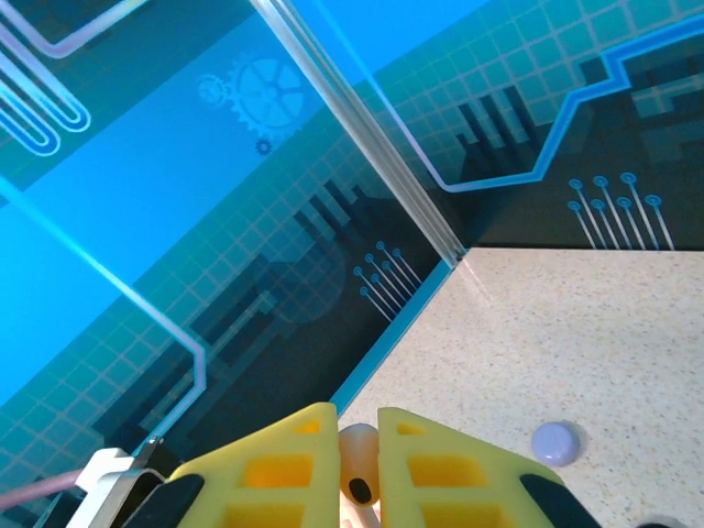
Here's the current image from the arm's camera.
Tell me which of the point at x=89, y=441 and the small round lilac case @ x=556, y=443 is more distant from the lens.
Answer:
The point at x=89, y=441.
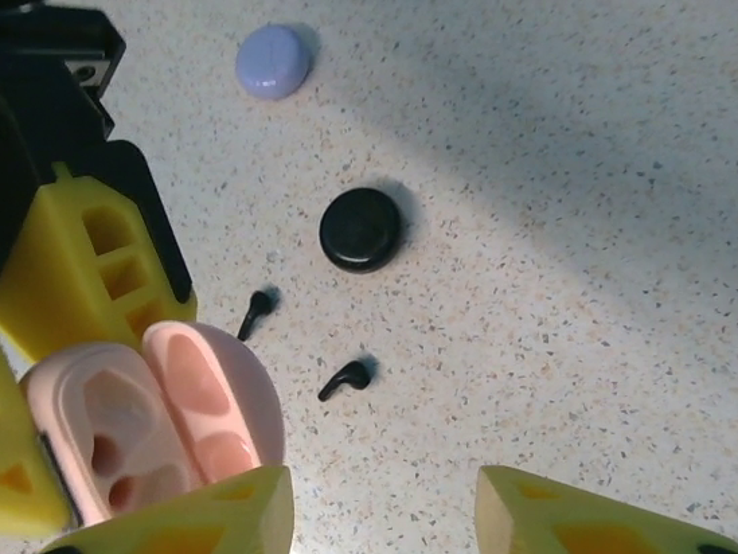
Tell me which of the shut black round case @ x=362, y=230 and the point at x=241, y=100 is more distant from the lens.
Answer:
The point at x=241, y=100.
